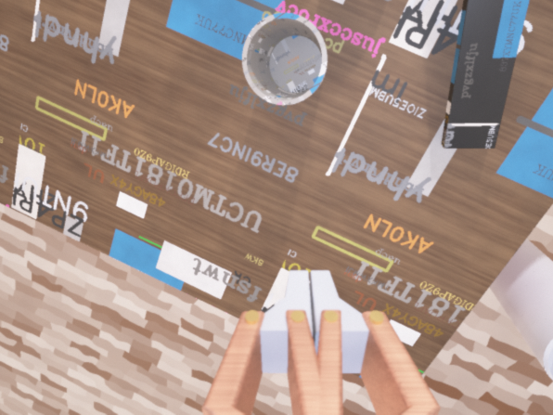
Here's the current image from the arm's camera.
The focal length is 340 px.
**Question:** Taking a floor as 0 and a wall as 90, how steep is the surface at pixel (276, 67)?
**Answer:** 0°

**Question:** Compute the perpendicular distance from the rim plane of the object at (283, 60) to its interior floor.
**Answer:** 2.4 in

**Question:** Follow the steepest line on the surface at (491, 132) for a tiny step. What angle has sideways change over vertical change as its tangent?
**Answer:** 80°

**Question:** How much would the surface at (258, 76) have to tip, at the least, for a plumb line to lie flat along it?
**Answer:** 4°

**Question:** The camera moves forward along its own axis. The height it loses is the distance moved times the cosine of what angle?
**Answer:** 23°

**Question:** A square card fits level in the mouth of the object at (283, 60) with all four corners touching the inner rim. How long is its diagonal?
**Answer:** 2.4 in

